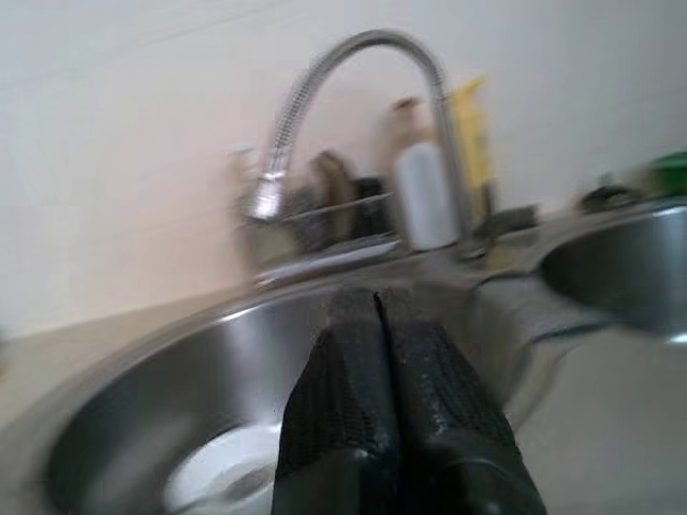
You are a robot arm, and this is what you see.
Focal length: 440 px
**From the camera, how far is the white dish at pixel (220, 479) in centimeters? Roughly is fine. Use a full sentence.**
The z-distance from the camera to the white dish at pixel (220, 479) is 45 cm.

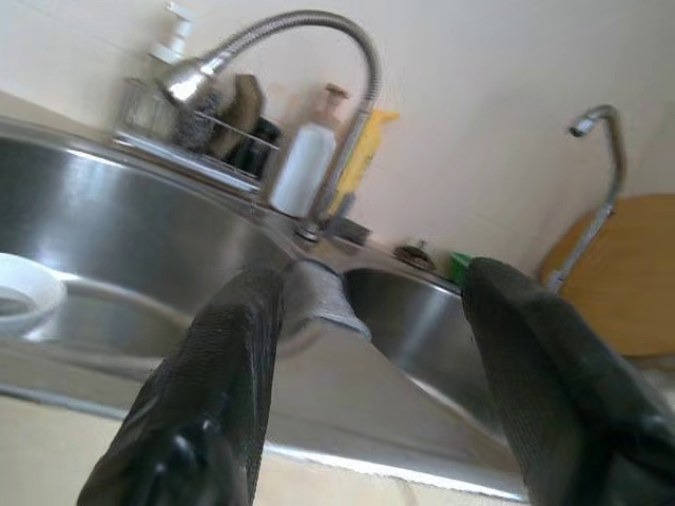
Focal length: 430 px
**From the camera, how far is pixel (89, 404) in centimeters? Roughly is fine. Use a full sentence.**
The z-distance from the camera to pixel (89, 404) is 17 cm.

